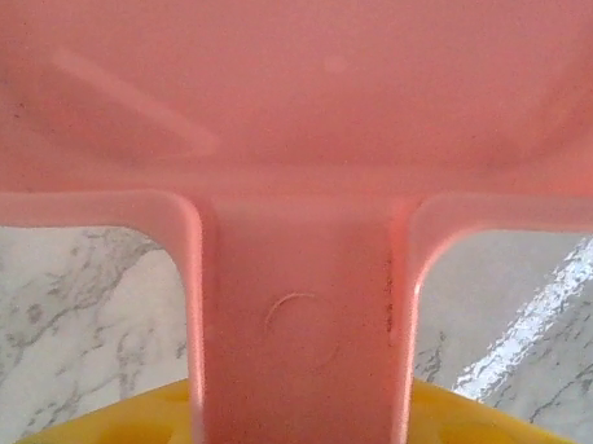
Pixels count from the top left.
How far away from the viewer does the spot at x=429, y=8 sit? I need it in m. Return JSON.
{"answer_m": 0.098}
How far off is the spot at x=44, y=238 from whoever took this picture? I need it in m. Return JSON.
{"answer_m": 0.142}
Estimate how far from the lens the spot at x=457, y=409 is. I need it in m. Return JSON.
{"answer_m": 0.073}
Depth reading at the spot at x=144, y=11? I need it in m. Return JSON.
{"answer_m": 0.100}
The spot at x=69, y=143 is how far from the camera? I need it in m. Return JSON.
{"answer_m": 0.097}
